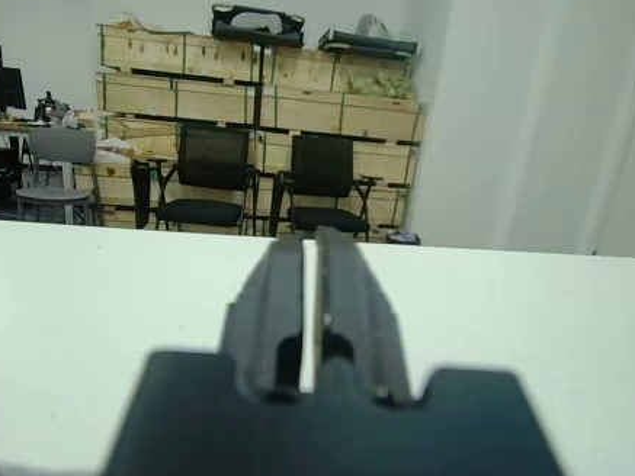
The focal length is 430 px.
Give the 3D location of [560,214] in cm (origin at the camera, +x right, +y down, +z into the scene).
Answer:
(145.7, -14.0, 262.9)

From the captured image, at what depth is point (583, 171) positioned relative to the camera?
8.430ft

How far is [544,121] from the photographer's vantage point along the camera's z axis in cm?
251.3

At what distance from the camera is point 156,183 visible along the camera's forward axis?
251.7 centimetres

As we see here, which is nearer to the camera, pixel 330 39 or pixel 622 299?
pixel 622 299

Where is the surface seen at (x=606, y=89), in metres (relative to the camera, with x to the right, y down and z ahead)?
(1.586, -0.812, 2.461)

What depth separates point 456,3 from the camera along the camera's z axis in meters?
2.378

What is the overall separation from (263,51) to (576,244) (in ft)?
7.320

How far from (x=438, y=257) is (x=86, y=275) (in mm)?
460

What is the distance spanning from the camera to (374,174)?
2812mm

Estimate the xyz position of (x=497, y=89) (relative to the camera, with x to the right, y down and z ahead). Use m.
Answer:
(0.993, -0.817, 2.480)

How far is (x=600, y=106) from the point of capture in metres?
2.482

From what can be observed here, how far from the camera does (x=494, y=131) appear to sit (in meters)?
2.535

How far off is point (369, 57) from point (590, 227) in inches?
66.57

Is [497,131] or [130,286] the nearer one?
[130,286]

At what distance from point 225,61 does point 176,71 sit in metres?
0.308

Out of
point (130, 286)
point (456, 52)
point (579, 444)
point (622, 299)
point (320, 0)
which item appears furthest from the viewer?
point (320, 0)

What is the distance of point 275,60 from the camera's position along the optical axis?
8.848 feet

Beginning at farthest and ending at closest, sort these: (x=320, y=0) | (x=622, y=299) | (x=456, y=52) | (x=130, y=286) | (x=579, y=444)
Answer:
(x=320, y=0) → (x=456, y=52) → (x=622, y=299) → (x=130, y=286) → (x=579, y=444)

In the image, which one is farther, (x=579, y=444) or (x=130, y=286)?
(x=130, y=286)

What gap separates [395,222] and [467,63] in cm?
99.3

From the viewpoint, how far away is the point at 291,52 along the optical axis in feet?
8.836

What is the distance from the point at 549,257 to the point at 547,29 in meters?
2.223
